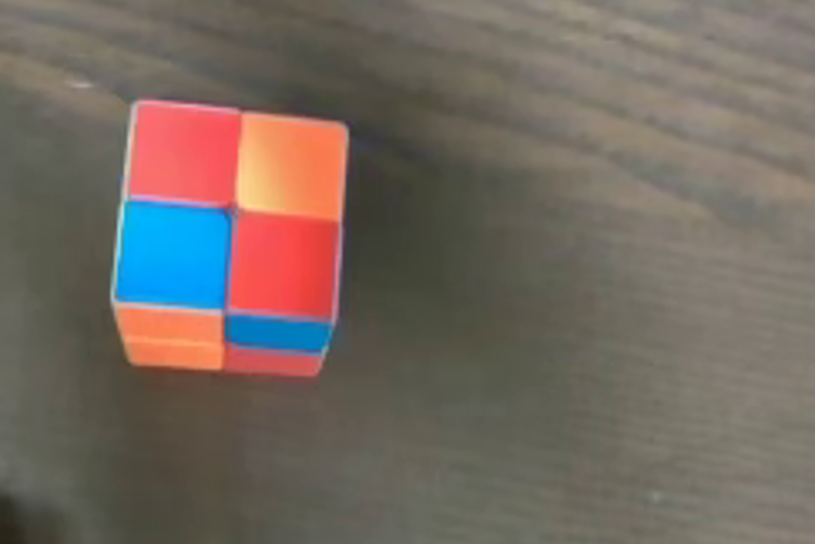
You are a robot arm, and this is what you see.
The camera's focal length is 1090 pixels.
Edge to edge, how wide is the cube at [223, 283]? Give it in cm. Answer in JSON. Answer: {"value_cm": 4.9}
